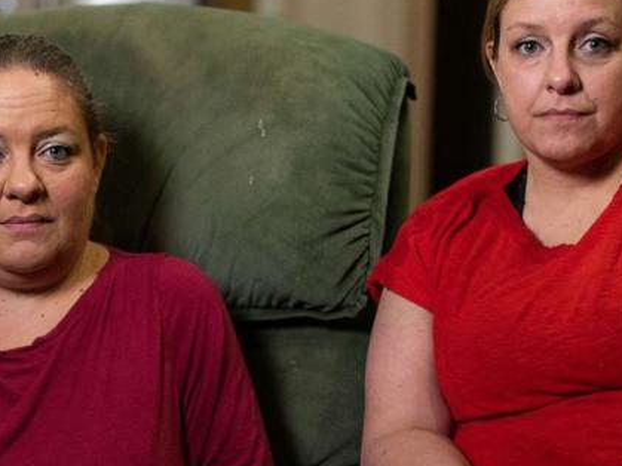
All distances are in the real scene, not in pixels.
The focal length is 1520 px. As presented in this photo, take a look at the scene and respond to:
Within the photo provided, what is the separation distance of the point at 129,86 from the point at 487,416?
646 mm

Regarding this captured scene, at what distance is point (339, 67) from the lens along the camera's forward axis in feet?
6.25

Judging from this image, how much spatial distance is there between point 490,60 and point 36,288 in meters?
0.55

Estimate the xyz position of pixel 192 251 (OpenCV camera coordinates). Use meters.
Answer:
(-0.14, 0.02, 1.84)

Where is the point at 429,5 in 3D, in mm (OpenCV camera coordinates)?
(559, -1072, 7221)

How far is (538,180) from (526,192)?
0.03 meters

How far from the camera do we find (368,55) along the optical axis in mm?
1934

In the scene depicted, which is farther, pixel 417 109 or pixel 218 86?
pixel 417 109

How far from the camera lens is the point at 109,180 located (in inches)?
74.0

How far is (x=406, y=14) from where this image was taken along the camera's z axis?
23.6 ft

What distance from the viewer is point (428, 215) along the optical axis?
168 cm

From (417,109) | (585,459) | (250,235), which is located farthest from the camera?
(417,109)

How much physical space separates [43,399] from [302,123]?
0.52 m

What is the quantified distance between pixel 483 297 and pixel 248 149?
0.42 meters

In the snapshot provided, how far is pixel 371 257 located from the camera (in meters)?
1.83

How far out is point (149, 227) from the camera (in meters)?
1.86

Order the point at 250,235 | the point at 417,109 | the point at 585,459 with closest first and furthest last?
the point at 585,459, the point at 250,235, the point at 417,109

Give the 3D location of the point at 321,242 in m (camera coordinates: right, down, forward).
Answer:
(0.01, 0.01, 1.82)

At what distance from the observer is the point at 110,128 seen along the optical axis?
189 centimetres

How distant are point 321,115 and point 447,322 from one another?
379mm

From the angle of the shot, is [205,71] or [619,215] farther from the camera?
[205,71]

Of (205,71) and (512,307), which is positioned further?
(205,71)

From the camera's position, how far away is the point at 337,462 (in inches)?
73.2
